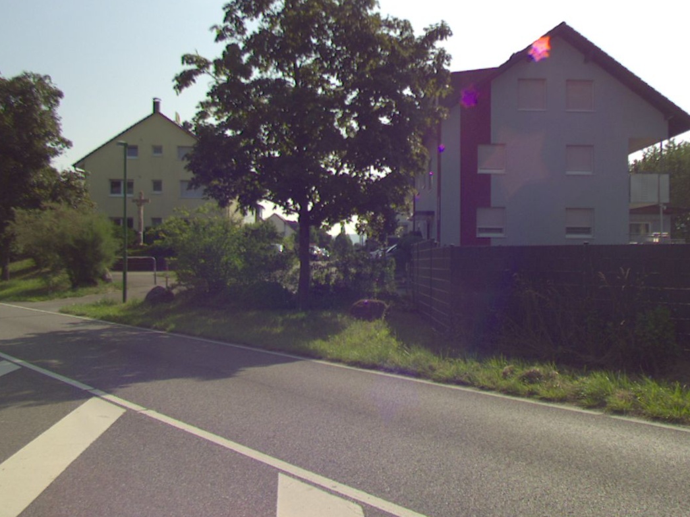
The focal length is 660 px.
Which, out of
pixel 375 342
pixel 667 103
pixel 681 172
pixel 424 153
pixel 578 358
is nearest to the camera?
pixel 578 358

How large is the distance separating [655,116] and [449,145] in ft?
29.2

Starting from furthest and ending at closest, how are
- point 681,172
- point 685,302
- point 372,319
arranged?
point 681,172 → point 372,319 → point 685,302

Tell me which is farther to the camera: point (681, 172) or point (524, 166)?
point (681, 172)

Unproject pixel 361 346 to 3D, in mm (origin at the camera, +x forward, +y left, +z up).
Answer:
(11491, -305, -1484)

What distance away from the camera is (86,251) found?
87.3 feet

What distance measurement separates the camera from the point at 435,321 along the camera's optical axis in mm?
13196

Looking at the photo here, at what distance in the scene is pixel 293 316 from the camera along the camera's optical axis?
1539 centimetres

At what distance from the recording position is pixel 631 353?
8806 millimetres

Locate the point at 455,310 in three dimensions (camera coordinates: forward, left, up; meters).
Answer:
(11.13, -1.89, -0.86)

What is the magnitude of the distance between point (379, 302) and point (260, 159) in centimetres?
454

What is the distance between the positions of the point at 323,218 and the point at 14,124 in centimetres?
2652

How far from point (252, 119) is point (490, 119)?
15897 mm

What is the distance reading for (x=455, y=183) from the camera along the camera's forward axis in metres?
27.2

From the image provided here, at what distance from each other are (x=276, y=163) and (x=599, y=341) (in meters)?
8.39

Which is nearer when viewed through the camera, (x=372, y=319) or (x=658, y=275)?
(x=658, y=275)

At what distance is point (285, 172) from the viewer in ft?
44.9

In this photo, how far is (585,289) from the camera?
9.70 metres

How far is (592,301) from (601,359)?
84 centimetres

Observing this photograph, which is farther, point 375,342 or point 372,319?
point 372,319

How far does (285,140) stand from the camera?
16159mm

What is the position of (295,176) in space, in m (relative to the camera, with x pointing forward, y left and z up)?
(13.58, 0.99, 1.65)

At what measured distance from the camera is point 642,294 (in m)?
8.85
